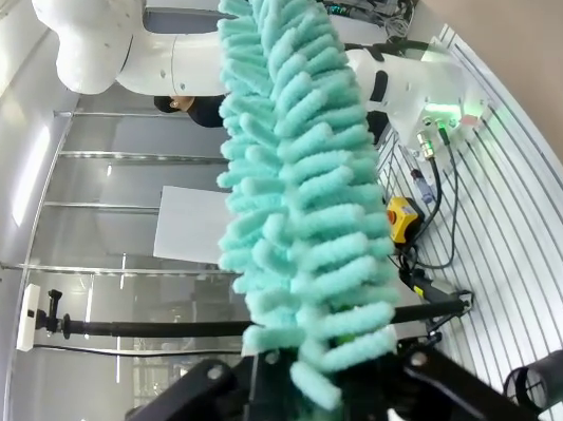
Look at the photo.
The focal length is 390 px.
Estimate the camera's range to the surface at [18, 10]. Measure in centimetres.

In this image, the depth of the surface at [18, 10] is roughly 201.9 centimetres.

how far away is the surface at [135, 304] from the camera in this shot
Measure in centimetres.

The z-distance from the camera to the surface at [135, 304] is 294.5 centimetres.

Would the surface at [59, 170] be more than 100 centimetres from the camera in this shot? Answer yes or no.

yes

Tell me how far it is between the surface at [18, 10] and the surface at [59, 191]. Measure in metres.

The surface at [59, 191] lies at a distance from the surface at [18, 10] of about 1.742 metres.

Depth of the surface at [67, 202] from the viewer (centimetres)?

From the viewpoint of this photo, the surface at [67, 202] is 318.0 centimetres away.

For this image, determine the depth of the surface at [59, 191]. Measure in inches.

The surface at [59, 191] has a depth from the camera of 126.0 inches.

